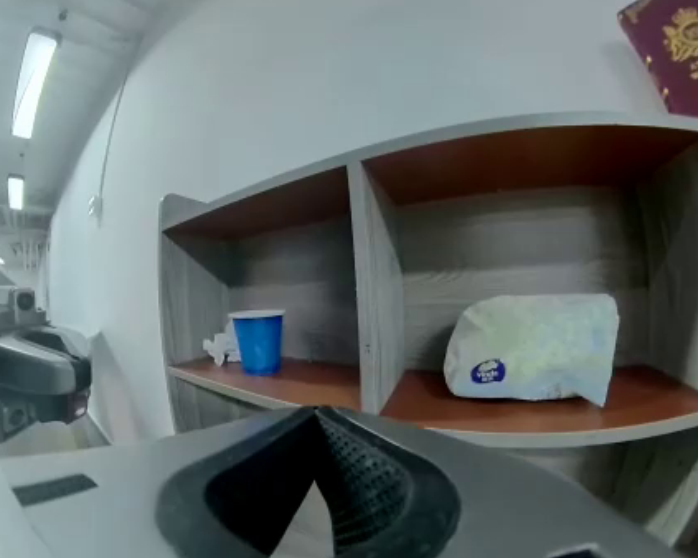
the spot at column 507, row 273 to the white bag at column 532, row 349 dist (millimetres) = 127
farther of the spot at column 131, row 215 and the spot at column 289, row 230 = spot at column 131, row 215
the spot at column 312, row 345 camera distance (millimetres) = 366
